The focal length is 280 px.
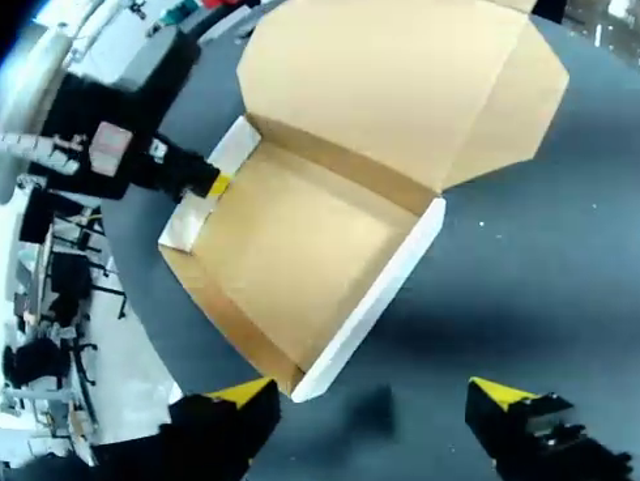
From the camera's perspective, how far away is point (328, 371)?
0.14 meters

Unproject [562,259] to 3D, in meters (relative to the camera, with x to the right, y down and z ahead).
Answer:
(0.162, 0.007, 0.131)

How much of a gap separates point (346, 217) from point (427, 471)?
19.1 centimetres

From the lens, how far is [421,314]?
16.0cm

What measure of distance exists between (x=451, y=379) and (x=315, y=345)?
94 mm

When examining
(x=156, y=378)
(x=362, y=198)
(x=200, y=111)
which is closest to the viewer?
(x=362, y=198)

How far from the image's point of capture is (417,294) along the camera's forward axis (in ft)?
0.54

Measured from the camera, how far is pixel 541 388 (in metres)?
0.11

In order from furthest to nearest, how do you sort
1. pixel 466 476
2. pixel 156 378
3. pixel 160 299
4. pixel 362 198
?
pixel 156 378, pixel 160 299, pixel 362 198, pixel 466 476

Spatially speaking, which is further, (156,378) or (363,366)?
(156,378)

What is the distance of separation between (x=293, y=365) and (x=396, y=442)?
0.09 m

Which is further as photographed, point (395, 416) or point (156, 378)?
point (156, 378)

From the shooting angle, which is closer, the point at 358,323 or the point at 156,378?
the point at 358,323

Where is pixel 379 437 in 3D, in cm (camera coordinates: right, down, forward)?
(3.4, 12.8, 14.2)

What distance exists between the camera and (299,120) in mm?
194

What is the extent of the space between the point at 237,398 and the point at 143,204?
0.38 meters

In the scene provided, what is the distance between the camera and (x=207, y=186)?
226mm

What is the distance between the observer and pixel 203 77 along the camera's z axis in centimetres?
44.1

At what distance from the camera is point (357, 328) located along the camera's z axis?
0.14 metres

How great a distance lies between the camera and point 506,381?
12.3cm

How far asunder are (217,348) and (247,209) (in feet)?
0.41

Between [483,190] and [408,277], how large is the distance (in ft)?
0.28

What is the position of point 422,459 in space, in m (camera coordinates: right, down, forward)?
(0.061, 0.140, 0.125)
